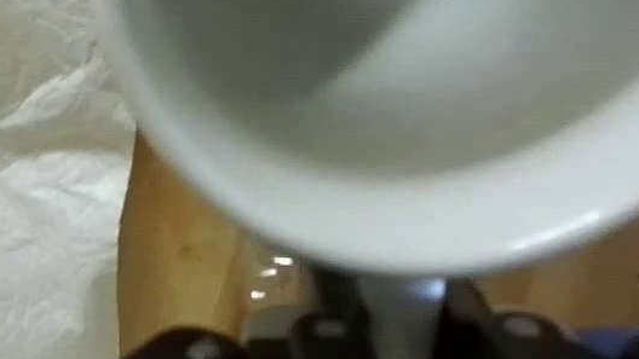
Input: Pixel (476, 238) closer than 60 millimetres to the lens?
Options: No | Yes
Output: No
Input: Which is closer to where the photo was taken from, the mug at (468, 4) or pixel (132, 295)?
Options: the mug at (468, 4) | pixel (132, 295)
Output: the mug at (468, 4)
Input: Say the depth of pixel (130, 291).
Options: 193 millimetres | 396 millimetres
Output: 396 millimetres
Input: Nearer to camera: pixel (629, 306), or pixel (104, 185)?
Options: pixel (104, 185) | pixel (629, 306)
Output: pixel (104, 185)
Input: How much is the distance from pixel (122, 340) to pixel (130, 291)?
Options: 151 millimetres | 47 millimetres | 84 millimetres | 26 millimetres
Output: 26 millimetres
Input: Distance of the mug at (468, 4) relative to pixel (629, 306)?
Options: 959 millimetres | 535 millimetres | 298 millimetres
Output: 298 millimetres
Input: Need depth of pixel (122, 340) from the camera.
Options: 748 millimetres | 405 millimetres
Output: 405 millimetres
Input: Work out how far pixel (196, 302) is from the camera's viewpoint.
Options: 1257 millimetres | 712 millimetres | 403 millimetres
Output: 403 millimetres
